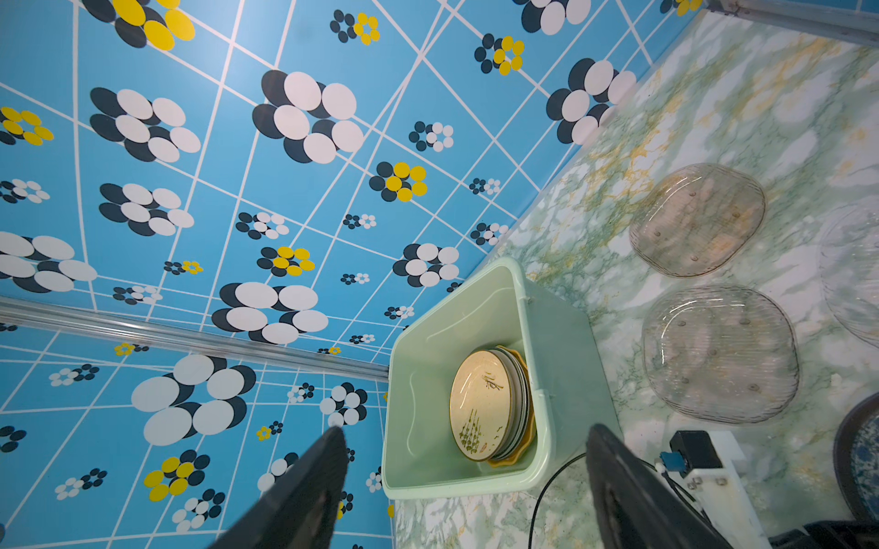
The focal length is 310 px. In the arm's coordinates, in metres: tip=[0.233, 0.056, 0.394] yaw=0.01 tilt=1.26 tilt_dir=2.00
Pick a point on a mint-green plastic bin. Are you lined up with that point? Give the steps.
Mint-green plastic bin: at (528, 304)
Spot straight below the gripper: (775, 475)
Gap right in the image ≈ -0.128 m
Gap up in the image ≈ 0.166 m
Image right, in the arm's axes = (cos(yaw), sin(yaw)) = (cos(0.01), sin(0.01)) = (1.000, 0.010)
Image up, in the arm's axes = (-sin(yaw), cos(yaw)) = (-0.010, 1.000)
Move = gap right * image right + gap up * image up = -0.128 * (1.000, 0.010) + 0.166 * (-0.010, 1.000) = (-0.130, 0.165) m
New position = tip + move = (0.233, 0.056) + (-0.130, 0.165) = (0.103, 0.221) m
Distance to move = sqrt((-0.130)^2 + 0.165^2) = 0.210 m
Lined up (within 0.02 m)? 0.210 >= 0.02, so no
